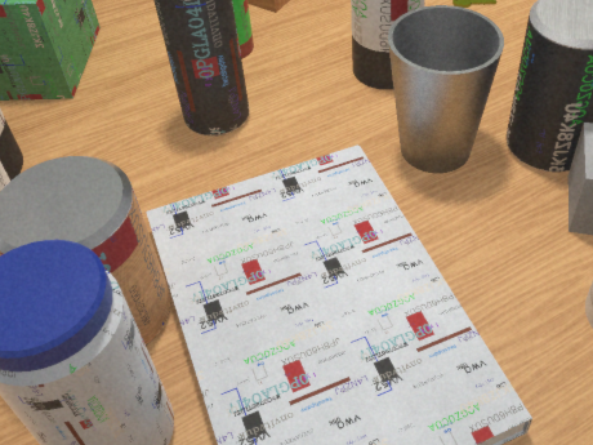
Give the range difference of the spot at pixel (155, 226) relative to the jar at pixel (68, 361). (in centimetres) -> Close to 18.4 cm.
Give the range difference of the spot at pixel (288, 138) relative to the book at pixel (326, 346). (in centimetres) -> Close to 14.2 cm.
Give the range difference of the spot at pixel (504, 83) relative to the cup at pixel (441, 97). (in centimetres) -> Close to 13.1 cm.
